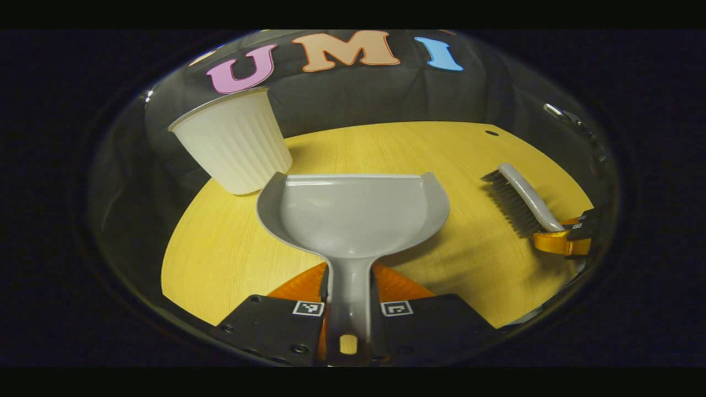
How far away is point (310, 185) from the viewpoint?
8.07 inches

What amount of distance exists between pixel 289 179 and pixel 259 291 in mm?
154

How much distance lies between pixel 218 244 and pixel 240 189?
12.5 cm

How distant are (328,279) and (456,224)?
0.161 meters

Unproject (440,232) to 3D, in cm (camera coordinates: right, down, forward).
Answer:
(9.9, 4.2, 17.5)

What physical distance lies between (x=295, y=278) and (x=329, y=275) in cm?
2.3

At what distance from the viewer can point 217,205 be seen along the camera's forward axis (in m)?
0.282

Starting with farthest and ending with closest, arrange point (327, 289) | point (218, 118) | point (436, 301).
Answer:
point (218, 118), point (327, 289), point (436, 301)

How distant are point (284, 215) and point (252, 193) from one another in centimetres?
16.7

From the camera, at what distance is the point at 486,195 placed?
0.207 m

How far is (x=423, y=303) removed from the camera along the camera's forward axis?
6.7 centimetres

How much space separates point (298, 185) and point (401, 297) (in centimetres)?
17.6

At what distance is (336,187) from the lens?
20.3 centimetres

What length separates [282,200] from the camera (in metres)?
0.191

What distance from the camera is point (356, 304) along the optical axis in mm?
100

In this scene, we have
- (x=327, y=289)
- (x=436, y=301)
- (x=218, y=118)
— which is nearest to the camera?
(x=436, y=301)

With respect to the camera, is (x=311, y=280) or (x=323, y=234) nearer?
(x=311, y=280)

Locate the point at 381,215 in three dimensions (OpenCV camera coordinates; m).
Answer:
(0.031, 0.019, 0.181)

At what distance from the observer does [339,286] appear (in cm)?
11.0

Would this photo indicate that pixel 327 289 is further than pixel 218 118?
No

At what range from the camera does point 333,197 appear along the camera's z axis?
0.195 m

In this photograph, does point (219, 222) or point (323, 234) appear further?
point (219, 222)

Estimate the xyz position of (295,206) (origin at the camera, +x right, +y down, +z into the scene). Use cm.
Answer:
(-6.5, 0.8, 18.9)
